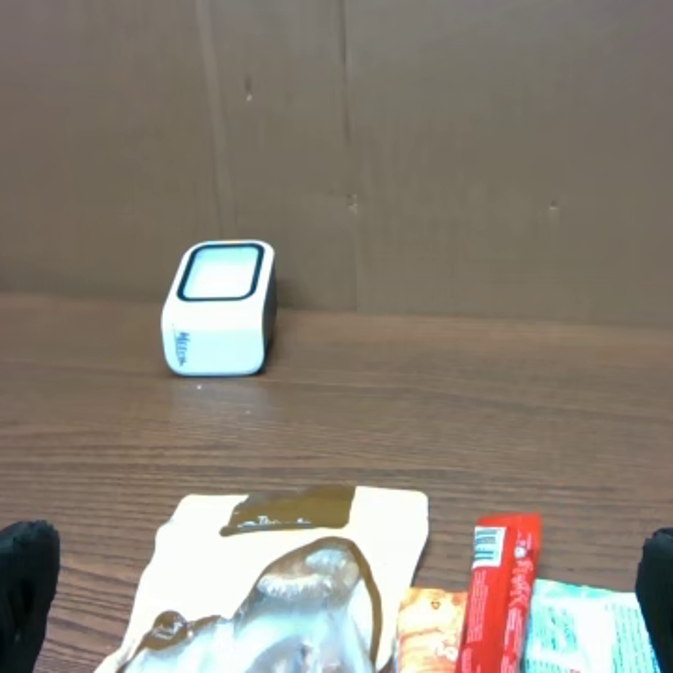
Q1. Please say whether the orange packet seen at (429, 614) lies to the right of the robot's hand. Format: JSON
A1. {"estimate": true}

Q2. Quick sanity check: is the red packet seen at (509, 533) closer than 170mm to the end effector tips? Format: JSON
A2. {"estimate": false}

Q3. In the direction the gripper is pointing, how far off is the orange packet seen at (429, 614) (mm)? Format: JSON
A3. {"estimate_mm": 124}

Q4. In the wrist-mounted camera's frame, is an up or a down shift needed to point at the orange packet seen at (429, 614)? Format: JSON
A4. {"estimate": "down"}

